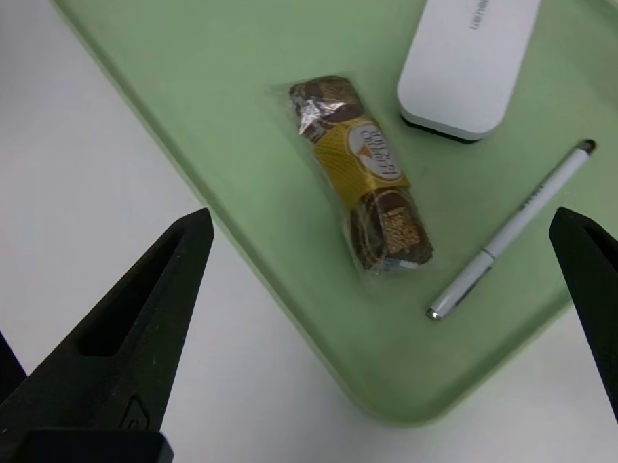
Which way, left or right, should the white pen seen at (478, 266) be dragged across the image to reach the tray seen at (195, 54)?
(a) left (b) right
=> a
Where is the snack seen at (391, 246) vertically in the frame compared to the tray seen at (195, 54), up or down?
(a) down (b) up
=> a
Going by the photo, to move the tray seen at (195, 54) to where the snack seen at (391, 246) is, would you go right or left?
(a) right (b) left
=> a
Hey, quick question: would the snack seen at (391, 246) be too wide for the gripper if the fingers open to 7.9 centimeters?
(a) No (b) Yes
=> a
